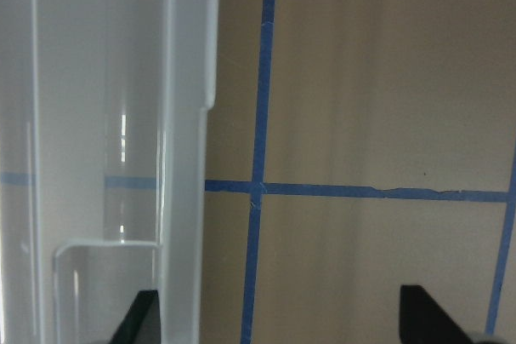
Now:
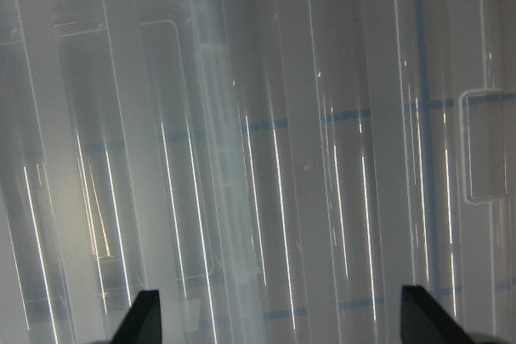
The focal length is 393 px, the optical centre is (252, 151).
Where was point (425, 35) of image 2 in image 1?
[271, 90]
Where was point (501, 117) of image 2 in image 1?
[360, 220]
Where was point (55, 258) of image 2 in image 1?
out of view
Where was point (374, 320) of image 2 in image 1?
out of view
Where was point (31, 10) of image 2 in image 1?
out of view
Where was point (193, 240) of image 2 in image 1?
out of view
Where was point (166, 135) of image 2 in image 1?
out of view
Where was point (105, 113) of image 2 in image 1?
out of view
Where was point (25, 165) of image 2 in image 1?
out of view
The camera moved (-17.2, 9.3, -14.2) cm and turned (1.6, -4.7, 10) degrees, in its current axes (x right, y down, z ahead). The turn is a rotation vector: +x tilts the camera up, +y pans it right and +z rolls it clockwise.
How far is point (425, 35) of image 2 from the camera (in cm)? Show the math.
Match in image 1: (271, 90)
Lens distortion: small
With the camera's turn undone = (271, 90) rotated by (-1.6, 4.7, -10) degrees = (293, 96)
Disparity in x = 293 - 425 = -132 px
Pixels from centre = 293 - 252 = 41 px
Depth = (focal length × move right - pixels from centre × move ahead) / disparity = (393 × (-17.2) - 41 × (-14.2)) / (-132) = (-6759.6 - (-582.2)) / (-132) = -6177.4 / (-132) = 46.8 cm
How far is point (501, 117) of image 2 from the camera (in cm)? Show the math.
Match in image 1: (360, 220)
Lens distortion: small
With the camera's turn undone = (360, 220) rotated by (-1.6, 4.7, -10) degrees = (408, 210)
Disparity in x = 408 - 501 = -93 px
Pixels from centre = 408 - 252 = 156 px
Depth = (focal length × move right - pixels from centre × move ahead) / disparity = (393 × (-17.2) - 156 × (-14.2)) / (-93) = (-6759.6 - (-2215.2)) / (-93) = -4544.4 / (-93) = 48.9 cm
